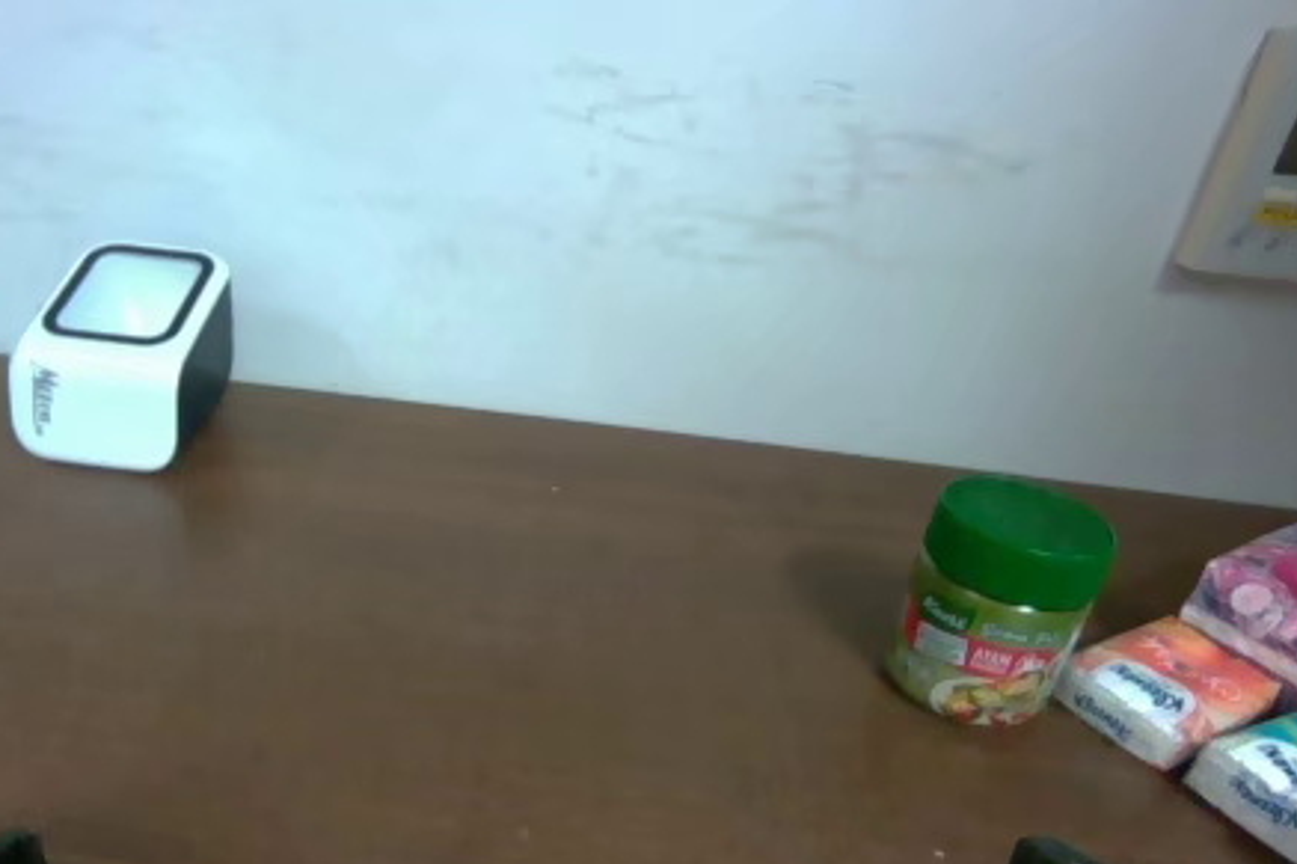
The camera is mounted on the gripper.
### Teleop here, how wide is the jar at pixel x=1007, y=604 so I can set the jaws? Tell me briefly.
Just about 6.4cm.

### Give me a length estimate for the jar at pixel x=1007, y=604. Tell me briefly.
About 9.9cm.

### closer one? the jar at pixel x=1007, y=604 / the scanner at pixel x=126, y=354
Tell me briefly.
The jar, by the look of it.

